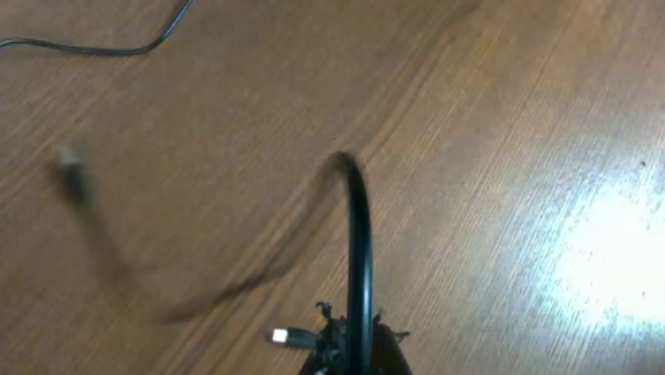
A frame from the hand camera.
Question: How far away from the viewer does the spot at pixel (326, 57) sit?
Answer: Roughly 39.0 centimeters.

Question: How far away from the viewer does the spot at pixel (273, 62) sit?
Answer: Roughly 38.3 centimeters.

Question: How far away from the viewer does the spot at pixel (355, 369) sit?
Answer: Roughly 7.6 centimeters.

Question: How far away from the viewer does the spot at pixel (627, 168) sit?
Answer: Roughly 38.1 centimeters.

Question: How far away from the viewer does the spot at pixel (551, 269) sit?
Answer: Roughly 34.3 centimeters.

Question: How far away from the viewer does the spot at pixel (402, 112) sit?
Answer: Roughly 37.8 centimeters.

